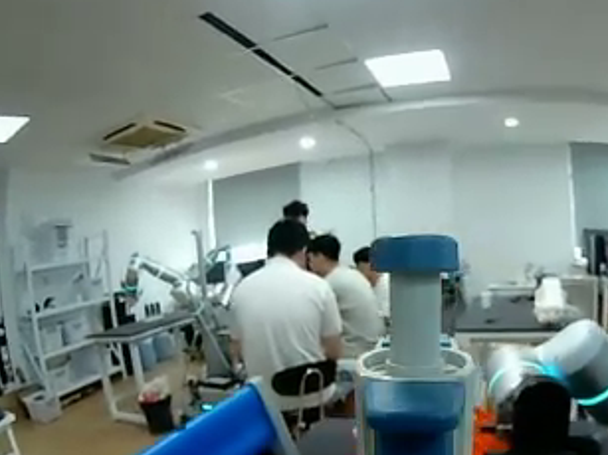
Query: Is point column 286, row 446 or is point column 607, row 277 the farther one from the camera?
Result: point column 607, row 277
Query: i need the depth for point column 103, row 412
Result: 3.36 metres
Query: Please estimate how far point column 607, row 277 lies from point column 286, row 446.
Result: 5.12 metres
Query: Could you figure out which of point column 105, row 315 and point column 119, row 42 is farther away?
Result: point column 105, row 315
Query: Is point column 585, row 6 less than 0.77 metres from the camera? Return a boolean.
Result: false
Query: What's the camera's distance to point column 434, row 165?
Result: 5.34 metres
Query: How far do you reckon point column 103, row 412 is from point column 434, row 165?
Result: 4.78 metres
